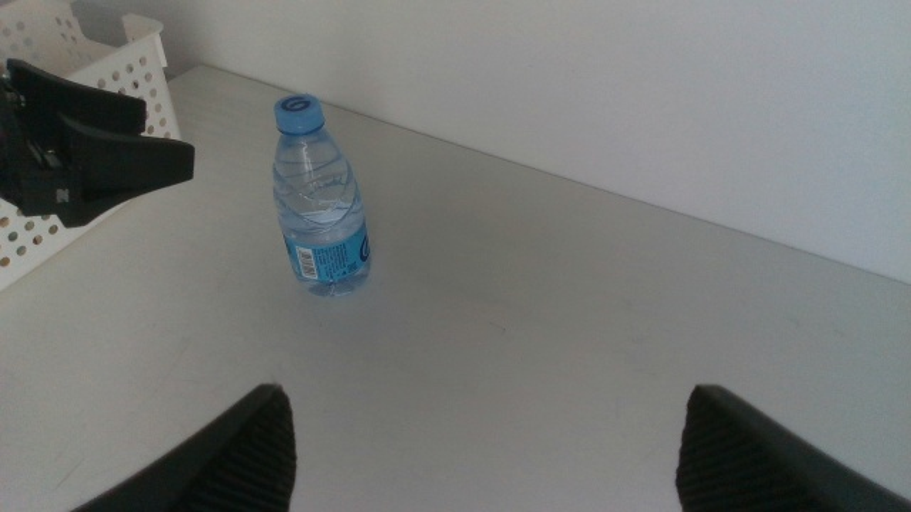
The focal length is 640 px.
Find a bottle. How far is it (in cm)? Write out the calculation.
Position in the image: (315, 184)
Edges: (277, 206), (356, 184)
Span in pixels = sqrt((356 - 277)^2 + (206 - 184)^2) = 82 px
Physical span: about 6.1 cm
Depth = focal length * physical span / span in pixels = 640 * 6.1 / 82 = 47.6 cm
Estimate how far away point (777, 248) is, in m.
0.584
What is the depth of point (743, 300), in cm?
53.4
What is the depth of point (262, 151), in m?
0.711
